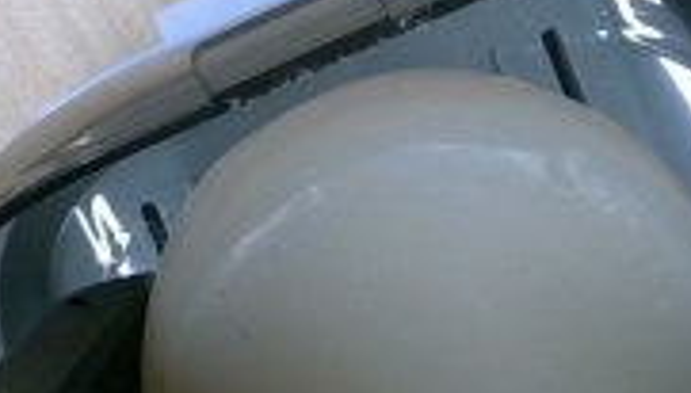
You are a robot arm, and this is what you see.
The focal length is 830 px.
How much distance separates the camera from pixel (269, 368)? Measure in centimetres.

7.3 centimetres.

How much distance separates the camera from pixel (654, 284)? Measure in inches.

2.8 inches.

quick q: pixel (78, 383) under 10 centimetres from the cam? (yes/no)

Yes.

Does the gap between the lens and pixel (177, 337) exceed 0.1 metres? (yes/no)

No.

